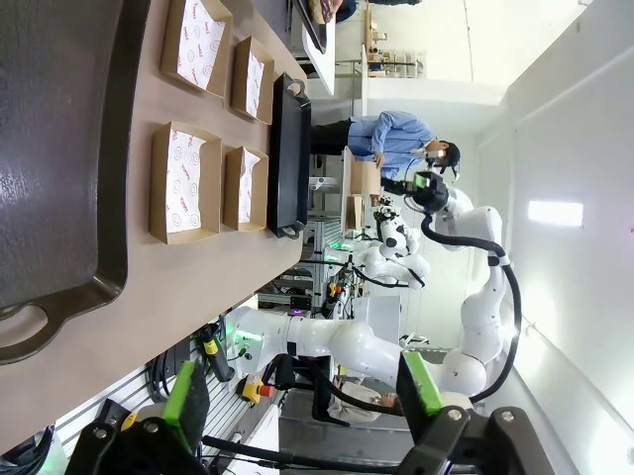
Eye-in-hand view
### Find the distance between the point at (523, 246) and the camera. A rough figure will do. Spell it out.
three hundred thirty-two centimetres

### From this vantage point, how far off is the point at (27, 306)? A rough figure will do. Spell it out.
twenty-two centimetres

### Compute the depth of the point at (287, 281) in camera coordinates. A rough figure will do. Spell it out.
two hundred eighty-one centimetres

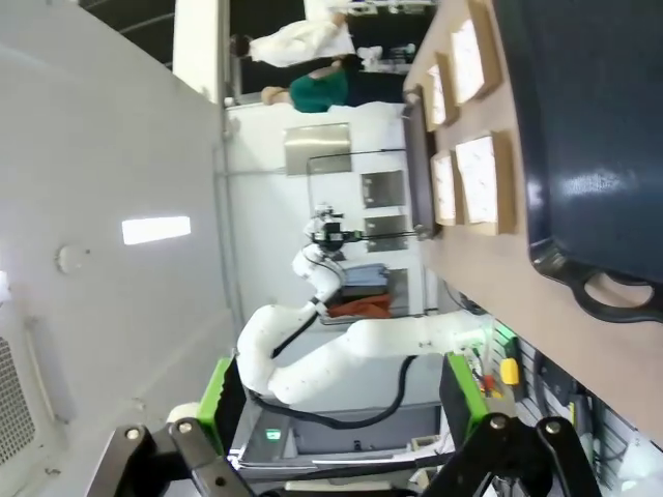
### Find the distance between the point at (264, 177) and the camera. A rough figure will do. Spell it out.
four hundred fifty centimetres

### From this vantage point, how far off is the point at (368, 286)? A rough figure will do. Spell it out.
four hundred fifty-four centimetres

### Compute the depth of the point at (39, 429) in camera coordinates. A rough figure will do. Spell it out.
one hundred twenty-six centimetres

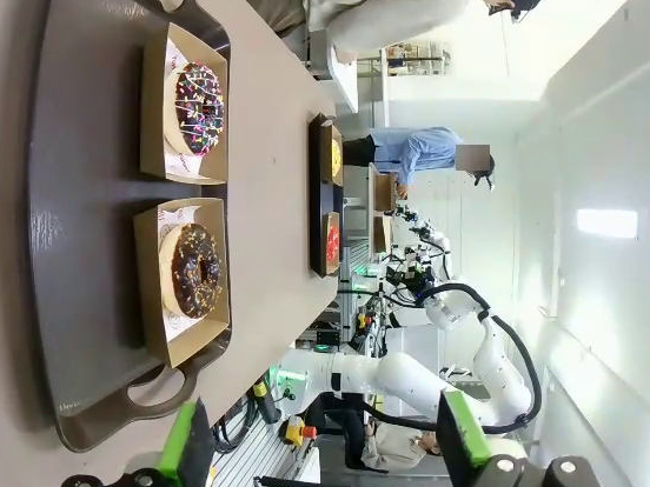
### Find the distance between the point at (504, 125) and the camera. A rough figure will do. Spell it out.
four hundred fifty-one centimetres

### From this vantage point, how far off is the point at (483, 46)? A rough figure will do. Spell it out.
four hundred twenty centimetres

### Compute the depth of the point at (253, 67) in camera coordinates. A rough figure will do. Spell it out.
sixty-two centimetres

